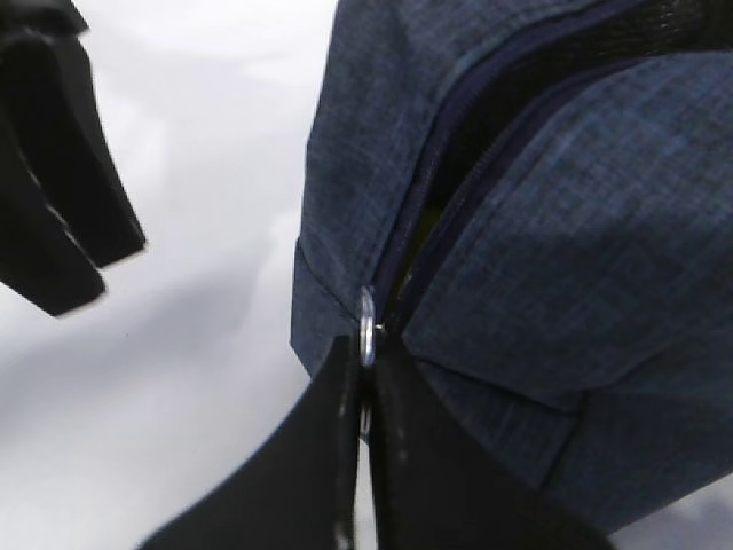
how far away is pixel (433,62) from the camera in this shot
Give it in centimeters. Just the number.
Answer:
12.7
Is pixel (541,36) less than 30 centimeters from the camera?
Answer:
Yes
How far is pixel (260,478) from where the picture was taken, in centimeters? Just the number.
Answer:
6.9
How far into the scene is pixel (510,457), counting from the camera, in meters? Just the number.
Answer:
0.152
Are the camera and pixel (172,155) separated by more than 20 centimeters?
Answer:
Yes
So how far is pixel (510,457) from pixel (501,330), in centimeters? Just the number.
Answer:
4.6
